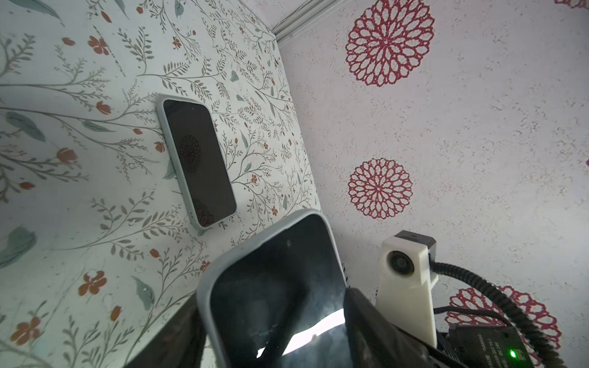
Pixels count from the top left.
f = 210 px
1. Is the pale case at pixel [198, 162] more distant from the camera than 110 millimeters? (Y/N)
Y
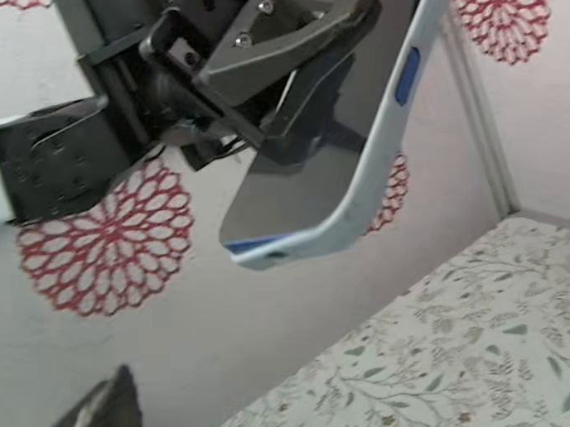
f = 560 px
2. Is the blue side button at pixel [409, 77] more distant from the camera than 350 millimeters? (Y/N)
N
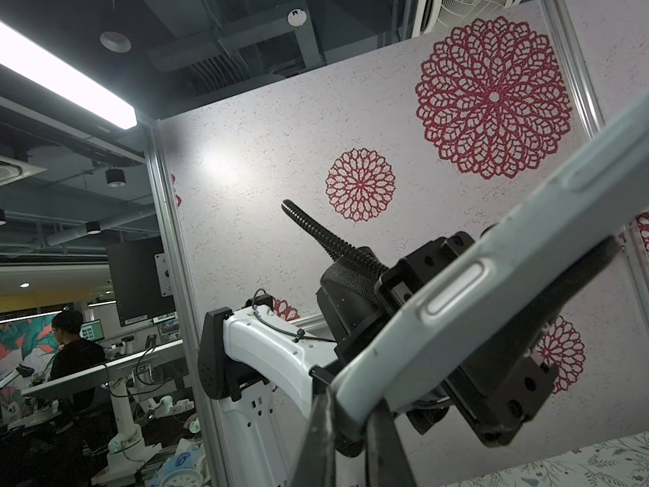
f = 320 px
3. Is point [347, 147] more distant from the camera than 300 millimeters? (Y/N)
Y
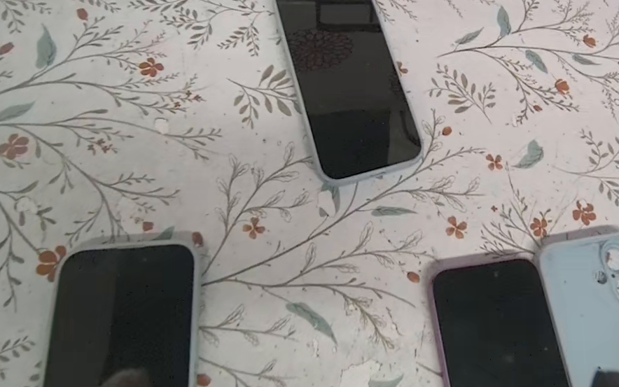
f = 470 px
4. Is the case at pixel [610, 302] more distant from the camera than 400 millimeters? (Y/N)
N
